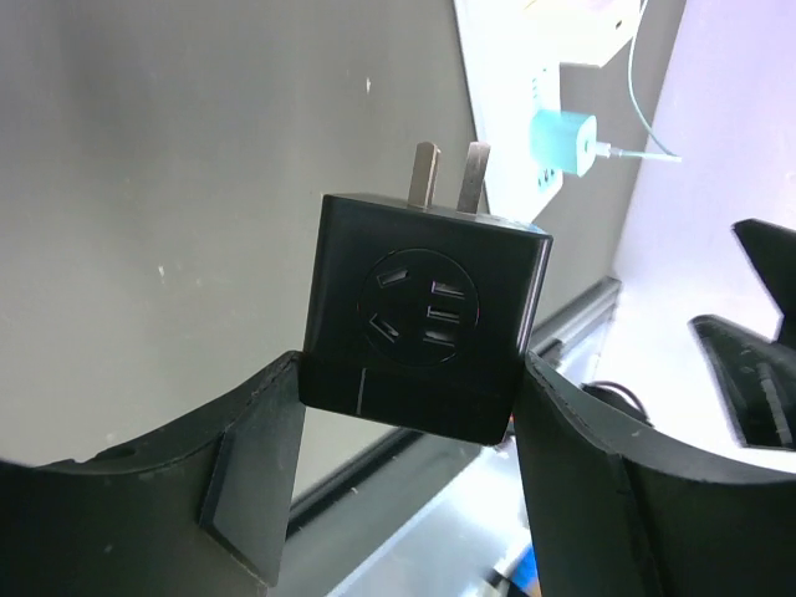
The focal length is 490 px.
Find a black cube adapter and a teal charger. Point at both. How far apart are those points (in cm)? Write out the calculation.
Black cube adapter: pixel (424, 299), depth ≈ 12.2 cm
Teal charger: pixel (562, 136), depth ≈ 36.2 cm
Gap across the image ≈ 16.6 cm
Depth gap = 36.2 − 12.2 = 24.0 cm
Total distance = √(gap across the image² + depth gap²) = √(16.6² + 24.0²) = 29.2 cm
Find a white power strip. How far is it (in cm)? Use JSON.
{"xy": [513, 75], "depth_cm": 33.6}
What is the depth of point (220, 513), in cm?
8.2
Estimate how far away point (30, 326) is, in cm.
20.5
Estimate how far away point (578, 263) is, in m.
0.653
